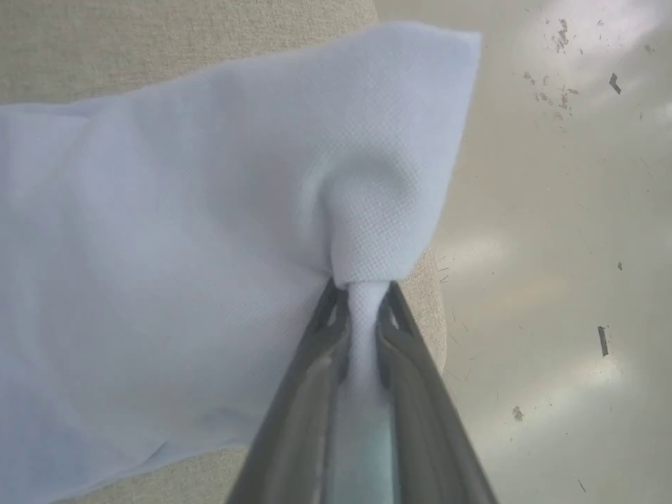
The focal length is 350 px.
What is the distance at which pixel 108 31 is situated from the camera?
17.7 centimetres

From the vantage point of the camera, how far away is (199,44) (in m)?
0.194

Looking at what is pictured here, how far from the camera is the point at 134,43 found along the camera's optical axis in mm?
181

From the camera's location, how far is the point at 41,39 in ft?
0.543

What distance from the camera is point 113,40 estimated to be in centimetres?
17.7

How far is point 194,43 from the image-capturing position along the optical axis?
0.193 meters

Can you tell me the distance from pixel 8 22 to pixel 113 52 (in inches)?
1.83

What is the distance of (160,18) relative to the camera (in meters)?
0.187

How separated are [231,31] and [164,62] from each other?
0.144 feet

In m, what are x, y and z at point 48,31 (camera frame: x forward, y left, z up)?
(0.167, 0.140, 0.108)

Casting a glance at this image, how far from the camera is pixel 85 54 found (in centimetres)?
17.2

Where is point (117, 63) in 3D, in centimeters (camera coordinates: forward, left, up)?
(17.7, 11.1, 9.6)

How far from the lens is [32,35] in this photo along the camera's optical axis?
164 mm

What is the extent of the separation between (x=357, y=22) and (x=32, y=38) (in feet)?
0.607

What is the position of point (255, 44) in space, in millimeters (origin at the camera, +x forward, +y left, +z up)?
(206, 47, 124)
